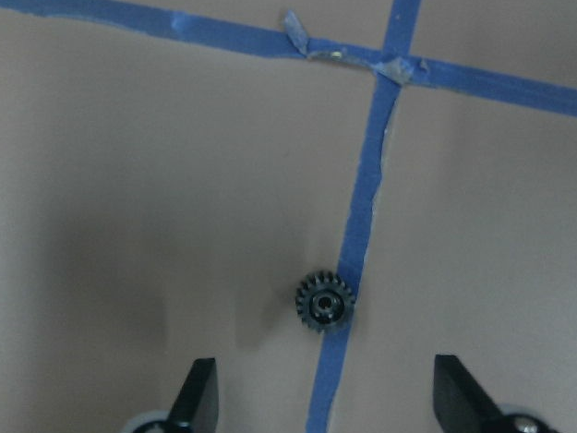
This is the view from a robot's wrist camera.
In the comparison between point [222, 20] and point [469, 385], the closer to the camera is point [469, 385].
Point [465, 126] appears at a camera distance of 0.165 m.
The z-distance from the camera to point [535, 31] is 0.161 m.
